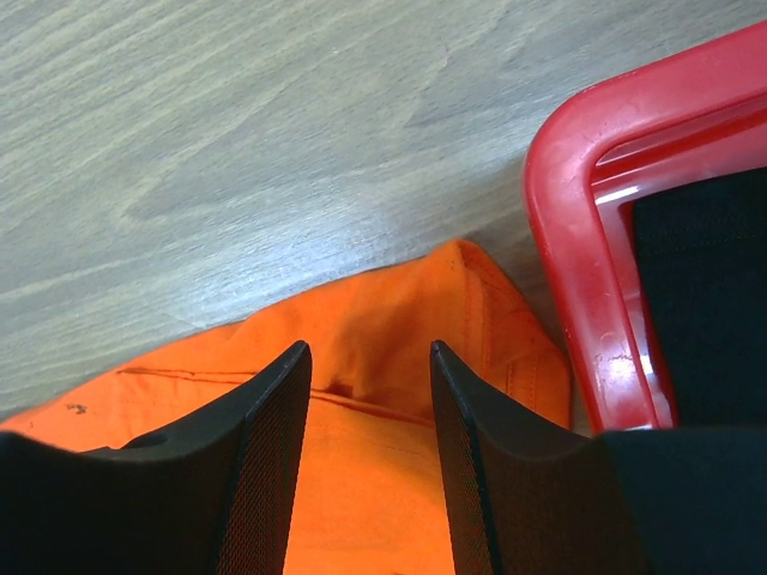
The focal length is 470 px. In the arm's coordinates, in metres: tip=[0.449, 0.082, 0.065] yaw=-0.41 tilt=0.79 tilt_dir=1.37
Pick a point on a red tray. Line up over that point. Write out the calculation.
Red tray: pixel (680, 120)
Going straight down, the gripper lands at: (380, 340)
Offset right in the picture ≈ 0.077 m
Offset up in the picture ≈ 0.059 m
Picture right, in the arm's axes = (cos(yaw), sin(yaw)) = (cos(-0.41), sin(-0.41)) = (0.917, -0.399)
Picture up, in the arm's axes = (-sin(yaw), cos(yaw)) = (0.399, 0.917)
Move = offset right × picture right + offset up × picture up = 0.077 × (0.917, -0.399) + 0.059 × (0.399, 0.917) = (0.094, 0.023) m
New position = tip + move = (0.449, 0.082) + (0.094, 0.023) = (0.543, 0.105) m
Length of the move = √(0.094² + 0.023²) = 0.097 m
Already lined up (within 0.02 m)? 0.097 ≥ 0.02, so no
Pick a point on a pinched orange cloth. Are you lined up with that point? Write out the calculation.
Pinched orange cloth: pixel (368, 512)
Going straight down, the gripper lands at: (380, 340)
Offset right in the picture ≈ -0.008 m
Offset up in the picture ≈ -0.073 m
Picture right, in the arm's axes = (cos(yaw), sin(yaw)) = (cos(-0.41), sin(-0.41)) = (0.917, -0.399)
Picture up, in the arm's axes = (-sin(yaw), cos(yaw)) = (0.399, 0.917)
Move = offset right × picture right + offset up × picture up = -0.008 × (0.917, -0.399) + (-0.073) × (0.399, 0.917) = (-0.036, -0.064) m
New position = tip + move = (0.449, 0.082) + (-0.036, -0.064) = (0.413, 0.018) m
Length of the move = √((-0.036)² + (-0.064)²) = 0.073 m
Lined up (within 0.02 m)? 0.073 ≥ 0.02, so no
